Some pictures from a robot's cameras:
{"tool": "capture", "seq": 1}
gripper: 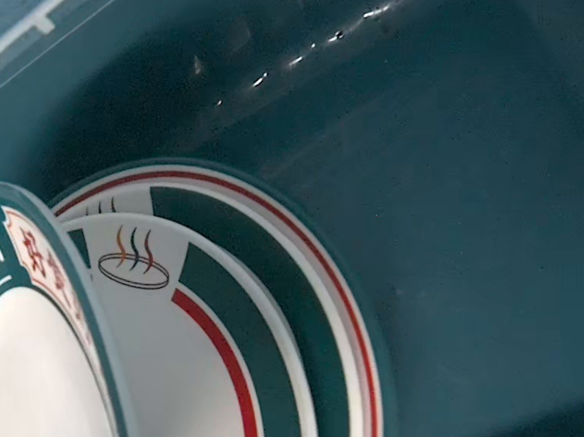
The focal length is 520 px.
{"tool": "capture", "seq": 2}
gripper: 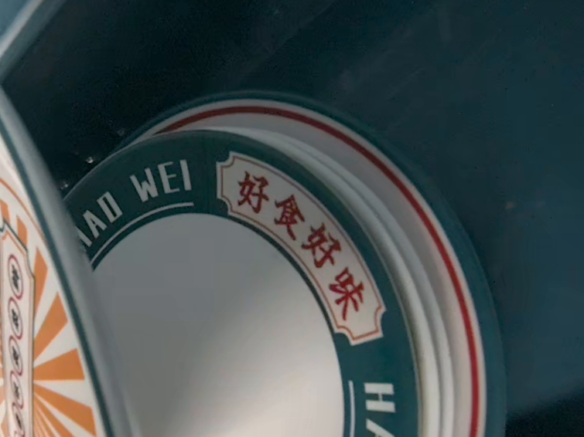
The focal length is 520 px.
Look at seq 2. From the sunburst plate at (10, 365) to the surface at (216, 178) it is 95 mm.
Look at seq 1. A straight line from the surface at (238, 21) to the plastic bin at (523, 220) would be 127 mm long.
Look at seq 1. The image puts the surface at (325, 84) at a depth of 246 mm.
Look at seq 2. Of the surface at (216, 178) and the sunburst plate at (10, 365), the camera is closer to the sunburst plate at (10, 365).
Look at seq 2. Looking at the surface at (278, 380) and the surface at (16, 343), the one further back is the surface at (278, 380).
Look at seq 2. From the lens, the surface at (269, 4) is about 225 mm away.
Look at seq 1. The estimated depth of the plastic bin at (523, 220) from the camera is 215 mm.
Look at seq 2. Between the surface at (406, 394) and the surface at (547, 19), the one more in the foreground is the surface at (406, 394).
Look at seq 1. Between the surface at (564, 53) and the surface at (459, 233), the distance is 67 mm.
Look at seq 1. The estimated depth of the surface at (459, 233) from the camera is 217 mm.
